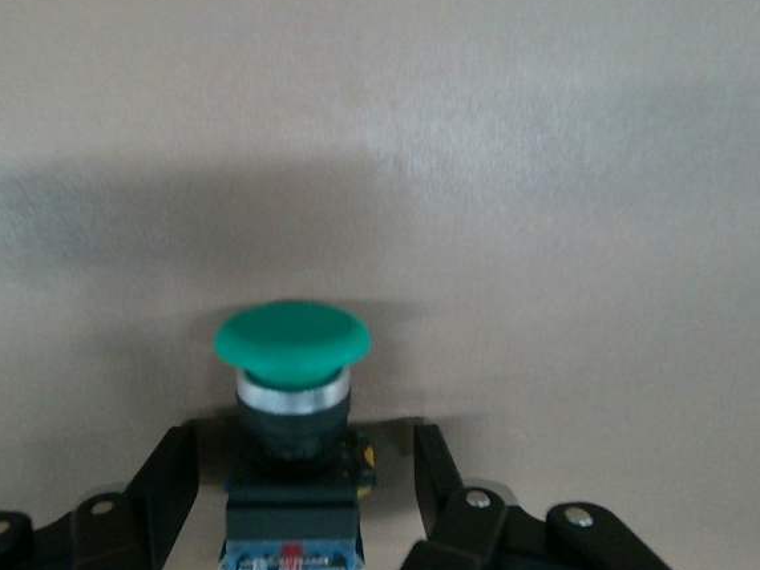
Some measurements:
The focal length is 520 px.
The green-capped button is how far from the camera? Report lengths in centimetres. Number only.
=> 12.7
